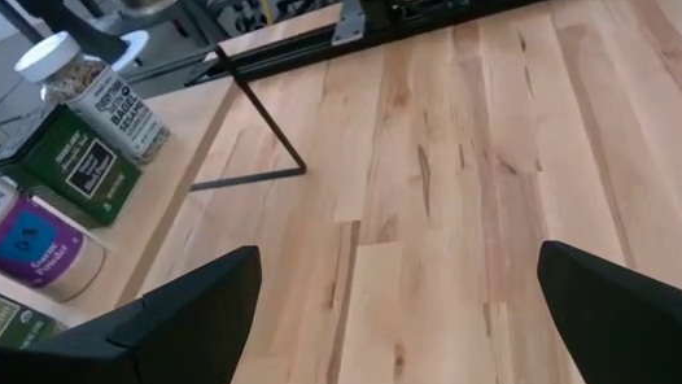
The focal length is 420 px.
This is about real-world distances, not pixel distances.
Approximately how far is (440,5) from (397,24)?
0.067 meters

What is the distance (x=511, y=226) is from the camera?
35.7 cm

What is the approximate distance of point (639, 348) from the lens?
2.75 inches

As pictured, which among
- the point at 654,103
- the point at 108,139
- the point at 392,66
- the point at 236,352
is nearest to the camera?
the point at 236,352

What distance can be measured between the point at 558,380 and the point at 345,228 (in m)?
0.232

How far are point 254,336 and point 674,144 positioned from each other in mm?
409

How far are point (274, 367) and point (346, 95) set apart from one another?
367mm

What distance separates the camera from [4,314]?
252mm

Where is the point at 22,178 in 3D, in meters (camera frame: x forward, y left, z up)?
(0.285, 0.208, 0.009)

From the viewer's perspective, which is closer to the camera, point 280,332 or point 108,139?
point 108,139

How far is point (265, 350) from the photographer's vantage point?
0.379 m

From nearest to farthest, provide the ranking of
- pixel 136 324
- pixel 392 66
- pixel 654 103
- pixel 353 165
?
pixel 136 324, pixel 654 103, pixel 353 165, pixel 392 66

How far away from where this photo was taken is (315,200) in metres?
0.476

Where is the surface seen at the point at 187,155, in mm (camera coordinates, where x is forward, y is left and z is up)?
(356, 127, 31)

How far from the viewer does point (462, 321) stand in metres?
0.323

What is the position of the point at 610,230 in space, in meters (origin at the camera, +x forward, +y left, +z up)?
(0.319, -0.213, -0.030)

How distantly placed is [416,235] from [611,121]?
21.4 centimetres

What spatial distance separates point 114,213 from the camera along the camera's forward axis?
1.086 ft

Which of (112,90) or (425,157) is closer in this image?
(112,90)

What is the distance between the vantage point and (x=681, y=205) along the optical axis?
12.12 inches

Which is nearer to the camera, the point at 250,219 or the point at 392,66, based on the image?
the point at 250,219

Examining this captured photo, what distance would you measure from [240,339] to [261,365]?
30.5 centimetres

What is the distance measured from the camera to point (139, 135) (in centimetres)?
36.6
